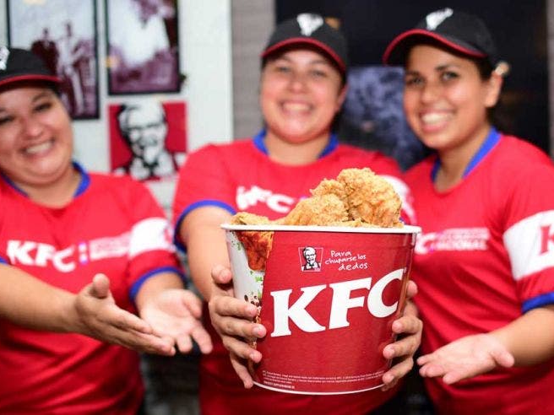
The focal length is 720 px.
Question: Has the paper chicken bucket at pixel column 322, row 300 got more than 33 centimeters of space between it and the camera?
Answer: yes

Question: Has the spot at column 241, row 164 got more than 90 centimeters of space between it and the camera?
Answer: yes

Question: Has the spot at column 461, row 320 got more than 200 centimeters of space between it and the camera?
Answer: no

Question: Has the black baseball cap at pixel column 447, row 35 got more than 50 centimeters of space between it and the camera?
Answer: yes

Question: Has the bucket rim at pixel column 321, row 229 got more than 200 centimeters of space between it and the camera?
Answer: no

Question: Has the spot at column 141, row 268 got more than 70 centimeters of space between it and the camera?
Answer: yes

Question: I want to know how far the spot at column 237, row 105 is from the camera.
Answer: 160 centimeters

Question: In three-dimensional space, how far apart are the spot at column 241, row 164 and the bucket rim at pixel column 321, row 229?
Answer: 51 centimeters

